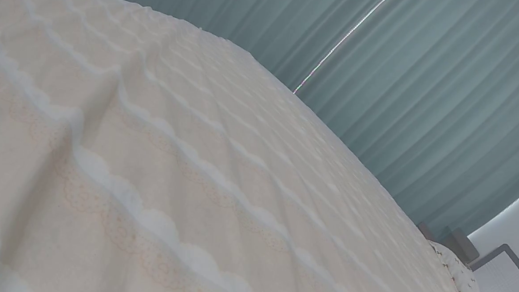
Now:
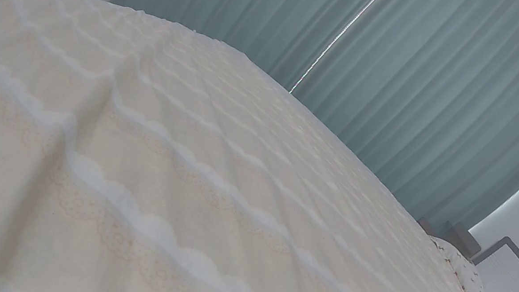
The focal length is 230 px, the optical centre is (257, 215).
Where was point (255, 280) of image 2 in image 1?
[254, 277]
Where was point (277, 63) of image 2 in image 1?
[281, 64]
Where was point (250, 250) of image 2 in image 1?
[249, 248]
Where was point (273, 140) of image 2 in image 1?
[276, 140]
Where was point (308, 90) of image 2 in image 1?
[312, 91]
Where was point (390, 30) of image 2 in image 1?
[396, 34]
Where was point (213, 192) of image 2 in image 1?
[215, 190]
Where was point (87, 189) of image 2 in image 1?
[92, 183]
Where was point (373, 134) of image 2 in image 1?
[375, 137]
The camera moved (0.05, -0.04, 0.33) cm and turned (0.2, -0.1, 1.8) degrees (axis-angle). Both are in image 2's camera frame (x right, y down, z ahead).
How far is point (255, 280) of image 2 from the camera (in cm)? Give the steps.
Same point in image 1: (254, 277)
Lens distortion: small
Without the rotation = (254, 277) rotated by (-0.2, 0.1, -1.8) degrees = (256, 278)
Parallax in y = 278 - 280 = -2 px, too small to triangulate
Depth ~ 14.5 cm
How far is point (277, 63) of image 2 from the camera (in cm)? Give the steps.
Same point in image 1: (281, 64)
Lens distortion: too large to triangulate
Depth ~ 124.4 cm
